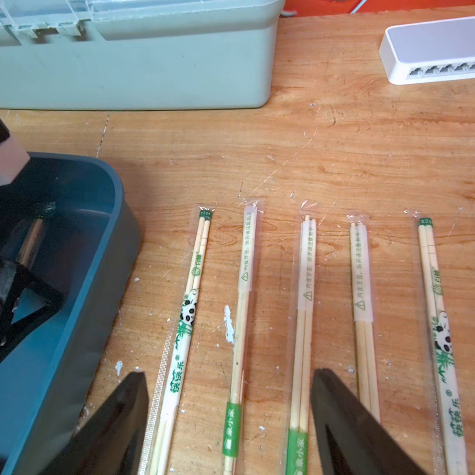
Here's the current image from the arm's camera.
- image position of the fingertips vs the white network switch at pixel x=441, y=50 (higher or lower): lower
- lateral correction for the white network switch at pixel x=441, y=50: right
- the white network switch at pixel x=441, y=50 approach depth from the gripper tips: 278 mm
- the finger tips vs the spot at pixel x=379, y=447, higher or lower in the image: higher
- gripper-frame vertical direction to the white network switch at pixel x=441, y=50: up
